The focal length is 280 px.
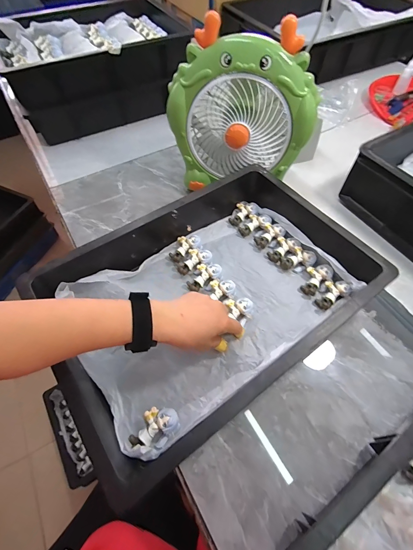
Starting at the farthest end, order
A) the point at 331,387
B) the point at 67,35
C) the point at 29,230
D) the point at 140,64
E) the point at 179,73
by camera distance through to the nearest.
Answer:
the point at 29,230, the point at 67,35, the point at 140,64, the point at 179,73, the point at 331,387

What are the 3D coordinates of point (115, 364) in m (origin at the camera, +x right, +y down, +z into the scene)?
(-0.133, 0.131, 0.411)

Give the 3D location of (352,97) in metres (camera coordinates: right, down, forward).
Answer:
(0.392, -0.476, 0.753)

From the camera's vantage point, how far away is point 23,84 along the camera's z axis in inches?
24.31

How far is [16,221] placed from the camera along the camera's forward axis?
1549 millimetres

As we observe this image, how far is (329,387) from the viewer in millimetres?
397

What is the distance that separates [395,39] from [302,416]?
3.736ft

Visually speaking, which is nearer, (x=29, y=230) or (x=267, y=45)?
(x=267, y=45)

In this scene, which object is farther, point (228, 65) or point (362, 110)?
point (362, 110)

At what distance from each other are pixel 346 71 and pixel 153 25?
59.4 cm

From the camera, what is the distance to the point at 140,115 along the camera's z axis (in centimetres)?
75.3

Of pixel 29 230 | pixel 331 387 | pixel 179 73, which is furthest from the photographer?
pixel 29 230

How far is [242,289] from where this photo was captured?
474 mm

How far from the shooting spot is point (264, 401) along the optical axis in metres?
0.389

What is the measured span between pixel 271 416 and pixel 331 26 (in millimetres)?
1401

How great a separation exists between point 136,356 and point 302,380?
0.245 metres

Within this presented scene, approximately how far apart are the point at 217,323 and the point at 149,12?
927 mm

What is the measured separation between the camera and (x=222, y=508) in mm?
327

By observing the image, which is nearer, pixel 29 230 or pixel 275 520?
pixel 275 520

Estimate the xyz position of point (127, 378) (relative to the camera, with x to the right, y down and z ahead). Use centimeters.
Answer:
(-11.2, 14.8, 39.8)

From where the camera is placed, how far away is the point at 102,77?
2.136 feet

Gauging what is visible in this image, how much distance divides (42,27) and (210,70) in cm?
64.7

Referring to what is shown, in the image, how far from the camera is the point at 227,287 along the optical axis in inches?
17.65
